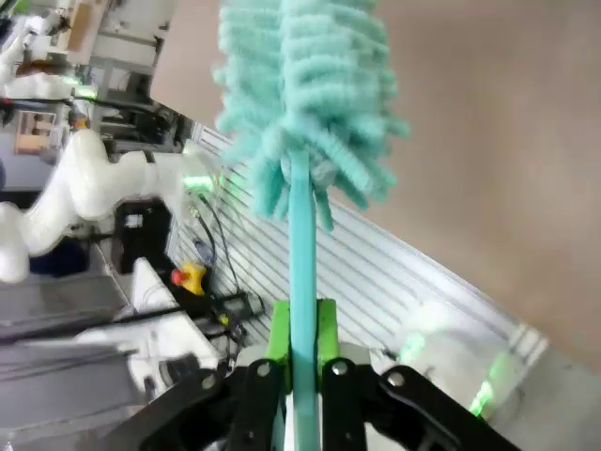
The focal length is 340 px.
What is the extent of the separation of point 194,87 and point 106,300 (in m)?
3.868

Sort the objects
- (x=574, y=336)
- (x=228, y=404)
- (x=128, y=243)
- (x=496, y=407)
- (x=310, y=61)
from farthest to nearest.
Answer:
(x=128, y=243) → (x=496, y=407) → (x=574, y=336) → (x=310, y=61) → (x=228, y=404)

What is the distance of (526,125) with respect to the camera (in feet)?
1.039

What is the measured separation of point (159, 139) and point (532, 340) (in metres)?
2.421

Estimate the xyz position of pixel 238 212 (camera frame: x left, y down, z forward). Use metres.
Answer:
(0.160, -0.050, 0.863)

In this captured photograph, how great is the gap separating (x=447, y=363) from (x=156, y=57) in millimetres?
3320

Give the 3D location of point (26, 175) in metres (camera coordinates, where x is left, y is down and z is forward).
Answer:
(4.200, -0.875, 3.969)

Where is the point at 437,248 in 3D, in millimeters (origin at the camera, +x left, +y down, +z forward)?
(-172, 20, 405)

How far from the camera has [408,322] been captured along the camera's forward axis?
570 mm

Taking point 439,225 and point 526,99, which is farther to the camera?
point 439,225

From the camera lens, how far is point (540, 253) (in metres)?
0.318

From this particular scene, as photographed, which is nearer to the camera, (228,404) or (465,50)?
(228,404)

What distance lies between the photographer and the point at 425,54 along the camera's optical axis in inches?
15.25

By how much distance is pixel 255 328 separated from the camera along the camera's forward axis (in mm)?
840

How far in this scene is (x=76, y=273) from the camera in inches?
96.78

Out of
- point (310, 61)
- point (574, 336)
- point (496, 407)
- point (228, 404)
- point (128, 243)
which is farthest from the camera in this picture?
point (128, 243)

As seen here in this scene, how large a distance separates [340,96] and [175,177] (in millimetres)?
819

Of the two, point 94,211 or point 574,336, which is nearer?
point 574,336

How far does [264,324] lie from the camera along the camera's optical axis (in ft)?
2.706

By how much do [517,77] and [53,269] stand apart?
303.5 cm

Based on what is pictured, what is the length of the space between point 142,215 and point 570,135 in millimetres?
2275

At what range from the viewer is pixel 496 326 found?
47.4 cm

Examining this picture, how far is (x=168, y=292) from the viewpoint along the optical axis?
95.4cm
